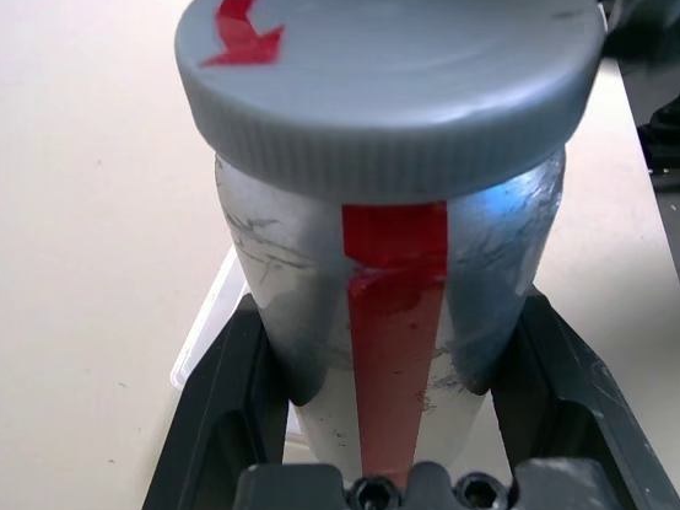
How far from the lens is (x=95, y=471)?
227mm

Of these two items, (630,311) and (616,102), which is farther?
(616,102)

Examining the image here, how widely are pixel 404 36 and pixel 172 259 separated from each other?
28.3 cm

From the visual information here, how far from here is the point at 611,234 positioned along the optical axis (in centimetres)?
33.5

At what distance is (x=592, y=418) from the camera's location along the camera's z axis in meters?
0.082

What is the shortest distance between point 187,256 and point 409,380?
0.258 metres

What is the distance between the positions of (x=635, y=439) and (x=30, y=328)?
31.0 cm

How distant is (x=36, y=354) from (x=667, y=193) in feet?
5.224

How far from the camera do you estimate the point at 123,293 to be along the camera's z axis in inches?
11.86

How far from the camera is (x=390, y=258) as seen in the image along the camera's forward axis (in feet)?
0.230

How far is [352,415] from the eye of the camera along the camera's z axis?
0.105 metres

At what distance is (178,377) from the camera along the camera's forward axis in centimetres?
25.9

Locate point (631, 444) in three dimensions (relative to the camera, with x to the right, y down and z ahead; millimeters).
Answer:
(48, 31, 77)

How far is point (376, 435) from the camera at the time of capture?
109mm

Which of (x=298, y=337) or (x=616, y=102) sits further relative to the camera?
(x=616, y=102)

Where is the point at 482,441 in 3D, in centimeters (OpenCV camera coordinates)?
(7.1, 9.3, 23.5)

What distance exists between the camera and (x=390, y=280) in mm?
73

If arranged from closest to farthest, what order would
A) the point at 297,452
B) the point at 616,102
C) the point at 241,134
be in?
the point at 241,134 < the point at 297,452 < the point at 616,102

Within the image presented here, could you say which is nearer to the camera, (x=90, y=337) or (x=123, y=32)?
(x=90, y=337)

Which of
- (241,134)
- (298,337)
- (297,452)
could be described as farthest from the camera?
(297,452)

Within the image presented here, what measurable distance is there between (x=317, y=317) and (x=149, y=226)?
291 millimetres

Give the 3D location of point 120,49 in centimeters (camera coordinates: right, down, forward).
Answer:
(-23.7, -22.2, 53.2)

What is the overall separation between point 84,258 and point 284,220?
0.297 metres
